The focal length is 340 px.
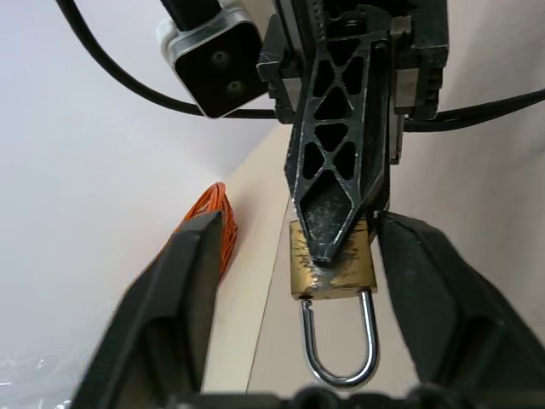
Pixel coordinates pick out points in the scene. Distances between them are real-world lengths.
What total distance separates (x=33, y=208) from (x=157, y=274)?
2.325 ft

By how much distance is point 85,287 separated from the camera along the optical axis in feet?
1.985

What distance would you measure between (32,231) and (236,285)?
0.432 metres

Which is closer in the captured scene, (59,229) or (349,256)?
(349,256)

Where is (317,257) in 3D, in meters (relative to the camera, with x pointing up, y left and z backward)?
(-0.013, -0.012, -0.088)

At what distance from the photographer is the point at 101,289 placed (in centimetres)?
61.6

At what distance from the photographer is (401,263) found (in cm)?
9.0

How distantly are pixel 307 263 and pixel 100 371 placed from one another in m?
0.053

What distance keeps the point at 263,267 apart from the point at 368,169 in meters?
0.321

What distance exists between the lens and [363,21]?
0.356 ft

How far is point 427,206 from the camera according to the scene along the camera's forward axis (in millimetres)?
224

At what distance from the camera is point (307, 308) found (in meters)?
0.092

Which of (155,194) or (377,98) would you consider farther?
(155,194)

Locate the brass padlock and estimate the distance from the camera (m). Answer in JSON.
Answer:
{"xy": [332, 261], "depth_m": 0.088}

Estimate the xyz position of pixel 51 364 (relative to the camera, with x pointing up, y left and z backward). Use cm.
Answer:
(-21.9, 30.6, -46.1)

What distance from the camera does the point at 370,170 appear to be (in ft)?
0.307

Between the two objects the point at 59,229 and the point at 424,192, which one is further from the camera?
the point at 59,229

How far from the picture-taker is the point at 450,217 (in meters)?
0.203
